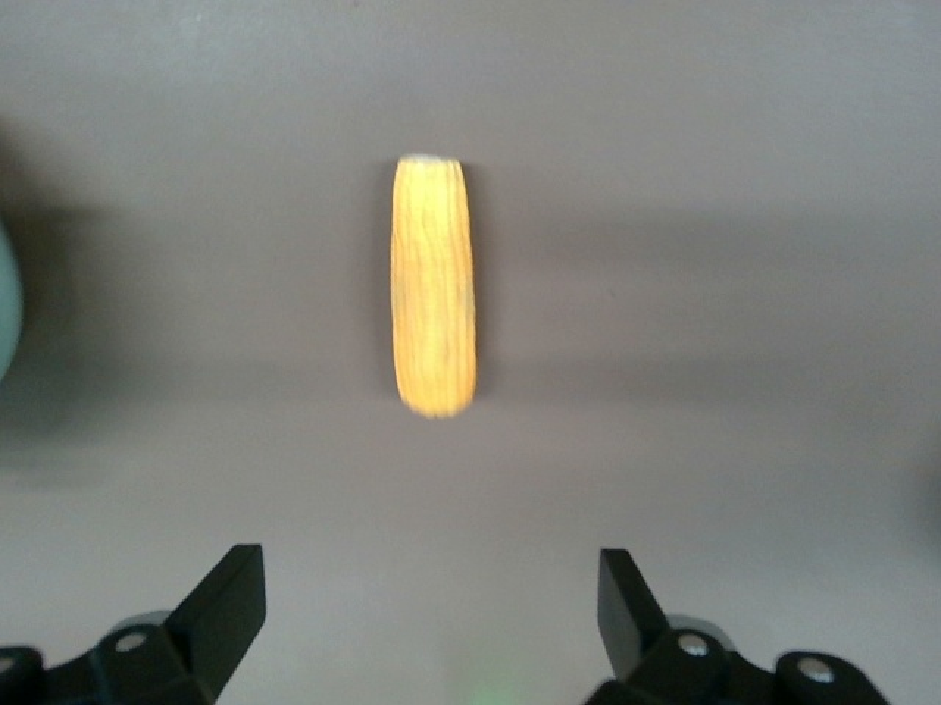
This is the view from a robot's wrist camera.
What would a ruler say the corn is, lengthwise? About 15.6cm
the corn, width About 4.9cm
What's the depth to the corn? About 32.2cm
